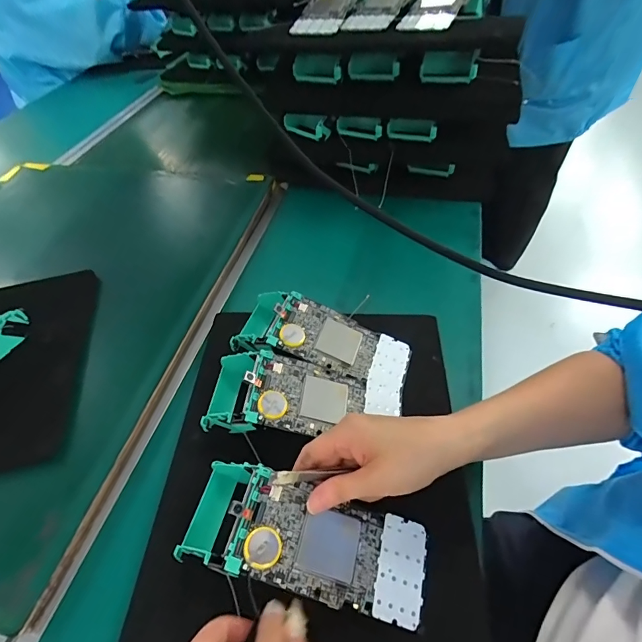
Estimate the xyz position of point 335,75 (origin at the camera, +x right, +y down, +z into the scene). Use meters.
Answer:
(0.020, -0.331, 0.543)

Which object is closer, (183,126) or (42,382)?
(42,382)

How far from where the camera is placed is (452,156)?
1.957 feet

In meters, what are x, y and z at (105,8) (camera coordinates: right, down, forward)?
(-0.552, -0.798, 1.029)

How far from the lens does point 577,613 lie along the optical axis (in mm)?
340

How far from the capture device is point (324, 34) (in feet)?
1.66

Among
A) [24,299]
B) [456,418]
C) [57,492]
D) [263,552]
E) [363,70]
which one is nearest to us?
[263,552]

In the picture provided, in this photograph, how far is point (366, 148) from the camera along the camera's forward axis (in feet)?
1.98

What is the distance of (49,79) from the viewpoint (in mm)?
1169

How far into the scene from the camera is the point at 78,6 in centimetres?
102.0

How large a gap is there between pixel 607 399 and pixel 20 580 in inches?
18.39

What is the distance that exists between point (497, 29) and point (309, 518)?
0.77 m

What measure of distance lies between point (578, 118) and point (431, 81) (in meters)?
0.82

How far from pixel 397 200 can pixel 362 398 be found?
360mm

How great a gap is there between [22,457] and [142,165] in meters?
1.04

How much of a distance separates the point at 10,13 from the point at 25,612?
1.36m

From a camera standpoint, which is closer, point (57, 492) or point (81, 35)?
point (57, 492)

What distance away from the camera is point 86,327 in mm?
462

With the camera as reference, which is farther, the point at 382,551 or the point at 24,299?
the point at 24,299

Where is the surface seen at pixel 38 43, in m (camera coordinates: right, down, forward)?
(-0.757, -0.743, 1.078)

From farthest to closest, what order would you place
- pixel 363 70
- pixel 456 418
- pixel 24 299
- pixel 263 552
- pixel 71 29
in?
pixel 71 29
pixel 363 70
pixel 24 299
pixel 456 418
pixel 263 552

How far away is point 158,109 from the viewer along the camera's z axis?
1.06 m

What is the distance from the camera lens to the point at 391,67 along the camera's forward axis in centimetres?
51.9
